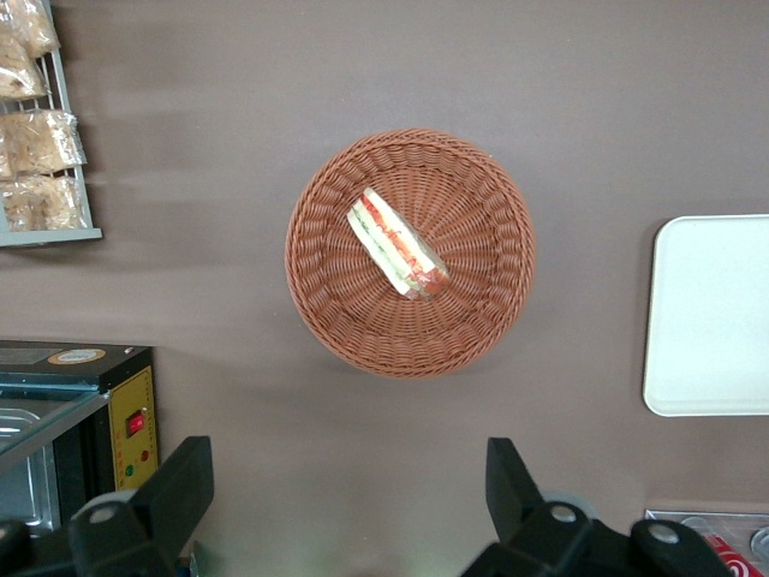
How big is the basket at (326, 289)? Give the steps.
True span ≈ 29.3 cm
Edge pixels: (322, 342), (499, 164)
Apparent span = √((499 - 322)² + (342 - 164)²) = 251 px
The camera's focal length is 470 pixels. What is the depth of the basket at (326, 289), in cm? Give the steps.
Distance = focal length · true span / apparent span = 470 · 29.3 / 251 = 54.9 cm
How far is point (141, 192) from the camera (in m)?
0.597
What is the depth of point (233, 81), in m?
0.568
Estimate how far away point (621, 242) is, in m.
0.589
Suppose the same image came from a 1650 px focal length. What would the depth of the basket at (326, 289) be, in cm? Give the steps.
Distance = focal length · true span / apparent span = 1650 · 29.3 / 251 = 192.6 cm
